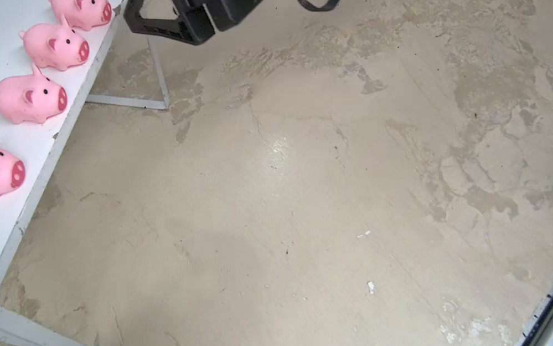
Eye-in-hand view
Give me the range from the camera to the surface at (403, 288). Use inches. 14.7 inches
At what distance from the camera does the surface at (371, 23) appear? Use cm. 56.0 centimetres
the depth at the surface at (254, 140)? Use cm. 45.0 centimetres
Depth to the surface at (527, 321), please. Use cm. 36.8 centimetres
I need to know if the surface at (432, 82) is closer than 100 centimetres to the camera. Yes
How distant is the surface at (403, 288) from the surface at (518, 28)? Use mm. 391 millimetres
